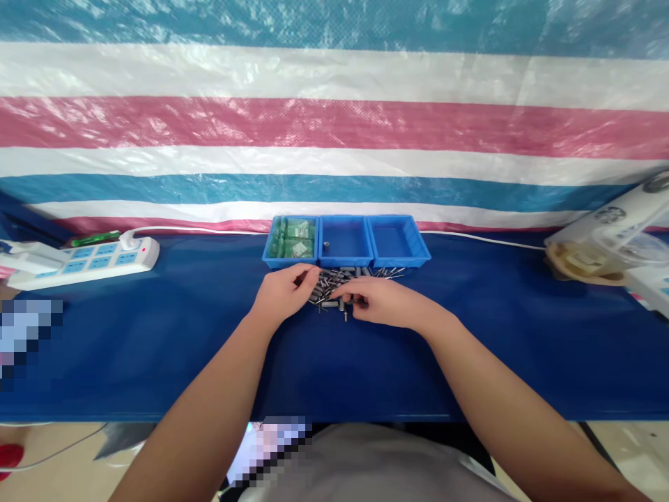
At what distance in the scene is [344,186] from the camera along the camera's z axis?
407mm

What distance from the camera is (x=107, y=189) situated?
0.373m

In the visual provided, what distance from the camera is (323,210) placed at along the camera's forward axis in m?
0.461

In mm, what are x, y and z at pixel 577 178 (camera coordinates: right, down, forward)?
(394, -157, 377)

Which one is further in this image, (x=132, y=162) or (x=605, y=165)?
(x=605, y=165)

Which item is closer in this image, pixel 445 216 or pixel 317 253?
pixel 317 253

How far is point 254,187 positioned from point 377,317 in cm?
35.5

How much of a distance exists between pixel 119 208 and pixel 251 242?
0.858 feet

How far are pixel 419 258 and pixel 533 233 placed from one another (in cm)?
33.6

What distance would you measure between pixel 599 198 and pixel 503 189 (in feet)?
0.648

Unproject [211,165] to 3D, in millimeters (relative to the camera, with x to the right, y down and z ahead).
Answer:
(-200, -185, 346)

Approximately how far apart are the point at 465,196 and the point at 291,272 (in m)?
0.370

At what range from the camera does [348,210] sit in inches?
18.36

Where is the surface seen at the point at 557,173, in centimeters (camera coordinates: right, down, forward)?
(35.3, -16.3, 36.6)

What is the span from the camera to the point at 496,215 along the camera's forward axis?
46.0 cm

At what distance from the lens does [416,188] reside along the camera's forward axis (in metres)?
0.411

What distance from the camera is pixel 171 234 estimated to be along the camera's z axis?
1.597 feet

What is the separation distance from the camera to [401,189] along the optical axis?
1.359ft

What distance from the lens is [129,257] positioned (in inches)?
15.73

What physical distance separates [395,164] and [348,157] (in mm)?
80
